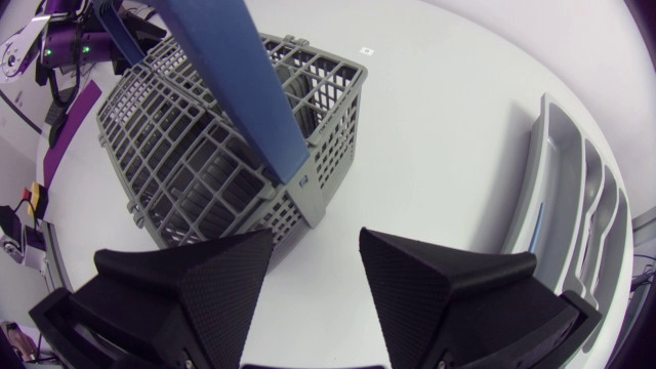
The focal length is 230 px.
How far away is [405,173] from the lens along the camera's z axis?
22.2cm

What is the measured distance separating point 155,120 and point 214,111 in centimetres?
4.9

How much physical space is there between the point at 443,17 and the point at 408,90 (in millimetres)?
258

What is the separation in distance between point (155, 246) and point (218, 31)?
27.0 cm

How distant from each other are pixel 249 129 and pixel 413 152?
0.665 feet

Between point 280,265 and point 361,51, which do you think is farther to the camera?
point 361,51

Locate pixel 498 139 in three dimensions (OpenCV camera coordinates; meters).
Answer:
(0.224, -0.041, 0.225)

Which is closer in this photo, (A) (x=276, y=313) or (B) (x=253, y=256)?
(B) (x=253, y=256)

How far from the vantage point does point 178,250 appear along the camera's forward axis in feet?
0.203

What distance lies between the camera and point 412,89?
0.265 metres

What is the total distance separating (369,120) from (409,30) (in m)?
0.220

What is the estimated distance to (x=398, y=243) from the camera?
85 mm

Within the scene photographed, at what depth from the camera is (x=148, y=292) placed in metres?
0.039

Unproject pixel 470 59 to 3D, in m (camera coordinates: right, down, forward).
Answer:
(0.246, -0.182, 0.285)

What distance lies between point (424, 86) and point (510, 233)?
20.5cm

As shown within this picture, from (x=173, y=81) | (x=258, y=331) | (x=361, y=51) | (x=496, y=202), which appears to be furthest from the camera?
(x=361, y=51)

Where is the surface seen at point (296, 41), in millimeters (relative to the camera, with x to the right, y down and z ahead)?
(-14, -86, 135)

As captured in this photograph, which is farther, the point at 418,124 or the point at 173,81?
the point at 418,124

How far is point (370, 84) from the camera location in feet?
0.898

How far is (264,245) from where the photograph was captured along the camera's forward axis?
106mm

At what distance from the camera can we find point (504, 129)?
9.04 inches

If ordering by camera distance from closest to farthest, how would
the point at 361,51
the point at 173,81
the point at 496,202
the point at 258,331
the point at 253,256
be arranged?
the point at 253,256
the point at 173,81
the point at 258,331
the point at 496,202
the point at 361,51

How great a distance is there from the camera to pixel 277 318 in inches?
7.01
